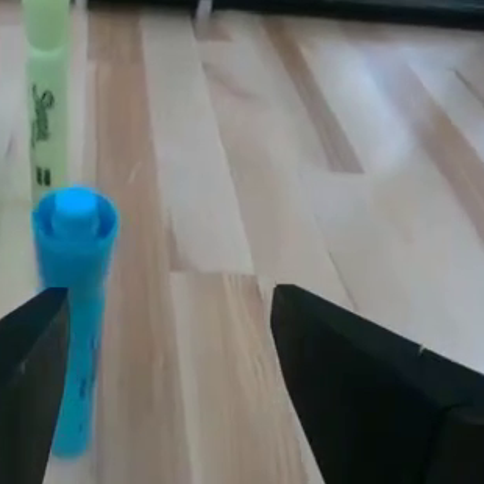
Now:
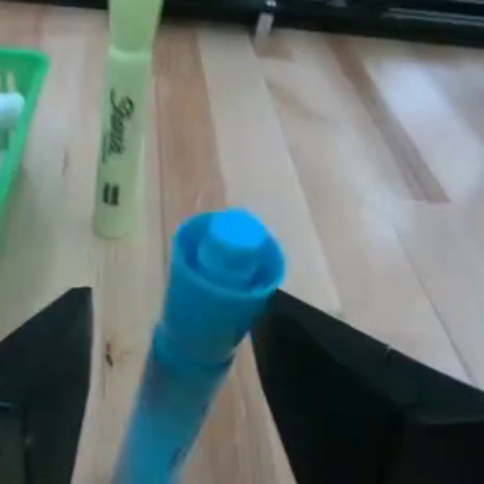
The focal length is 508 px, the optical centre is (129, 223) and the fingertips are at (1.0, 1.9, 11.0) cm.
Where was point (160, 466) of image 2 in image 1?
[75, 399]
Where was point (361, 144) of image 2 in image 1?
[288, 121]
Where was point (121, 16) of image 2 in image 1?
[33, 20]
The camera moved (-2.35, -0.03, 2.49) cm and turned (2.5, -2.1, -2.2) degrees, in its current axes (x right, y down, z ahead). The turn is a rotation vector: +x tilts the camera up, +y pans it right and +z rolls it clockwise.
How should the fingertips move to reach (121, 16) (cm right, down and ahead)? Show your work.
Same point in image 1: (33, 20)
Lens distortion: small
Without the rotation = (33, 20) rotated by (-2.5, 2.1, 2.2) degrees = (61, 43)
Parallax in x = 61 - 121 = -60 px
Pixels from centre = 61 - 129 = -68 px
Depth = (focal length * move right - pixels from centre * move ahead) / parallax = (508 * (-2.35) - (-68) * 2.49) / (-60) = (-1193.8 - (-169.32)) / (-60) = -1024.48 / (-60) = 17.1 cm
Right of the camera = (x - centre x) * depth / focal length = (121 - 129) * 17.1 / 508 = -0.3 cm
Down from the camera = (y - centre y) * depth / focal length = (16 - 223) * 17.1 / 508 = -7.0 cm
From the fingertips = (right, down, depth) - fingertips = (-0.3, -7.0, 17.1) - (1.0, 1.9, 11.0) = (-1.3, -8.9, 6.1) cm
Between the fingers? no
